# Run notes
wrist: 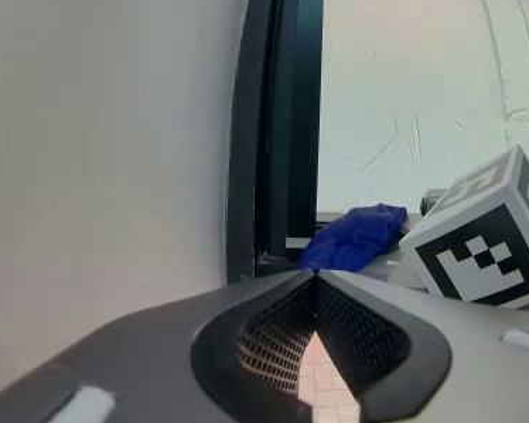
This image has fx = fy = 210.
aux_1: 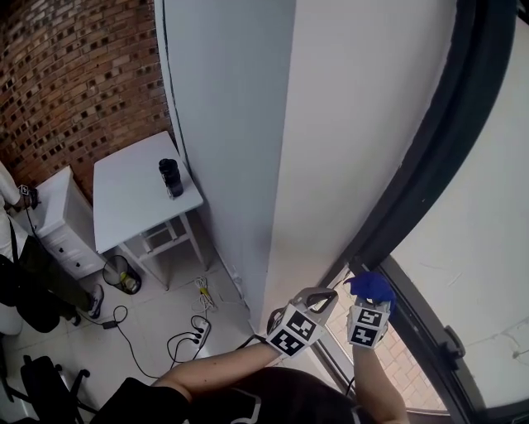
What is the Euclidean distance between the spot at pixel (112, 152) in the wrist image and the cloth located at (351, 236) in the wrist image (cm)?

18.1 centimeters

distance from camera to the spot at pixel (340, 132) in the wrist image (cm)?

29.1 centimeters

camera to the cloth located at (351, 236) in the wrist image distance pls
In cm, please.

17.9 centimeters

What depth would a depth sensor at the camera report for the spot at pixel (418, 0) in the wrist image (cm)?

20.9 centimeters

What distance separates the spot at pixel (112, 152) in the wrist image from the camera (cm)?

10.0 centimeters

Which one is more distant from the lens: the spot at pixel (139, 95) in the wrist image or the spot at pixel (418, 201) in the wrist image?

the spot at pixel (418, 201) in the wrist image

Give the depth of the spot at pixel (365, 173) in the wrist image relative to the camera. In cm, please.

29.7 centimeters

